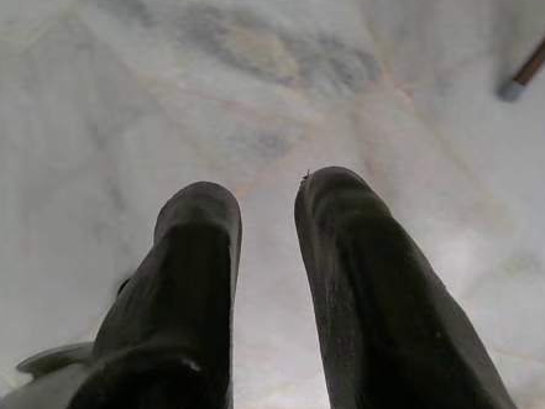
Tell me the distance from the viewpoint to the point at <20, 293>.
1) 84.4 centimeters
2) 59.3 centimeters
2)
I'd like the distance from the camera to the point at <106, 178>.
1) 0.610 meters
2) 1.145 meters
1)
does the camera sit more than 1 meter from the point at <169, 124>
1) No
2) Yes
1)
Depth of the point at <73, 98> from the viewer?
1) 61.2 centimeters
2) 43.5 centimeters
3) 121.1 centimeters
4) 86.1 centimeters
1)
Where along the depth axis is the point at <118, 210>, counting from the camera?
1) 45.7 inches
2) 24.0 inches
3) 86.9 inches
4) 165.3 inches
2)
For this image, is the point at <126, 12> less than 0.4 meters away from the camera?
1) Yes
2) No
2)
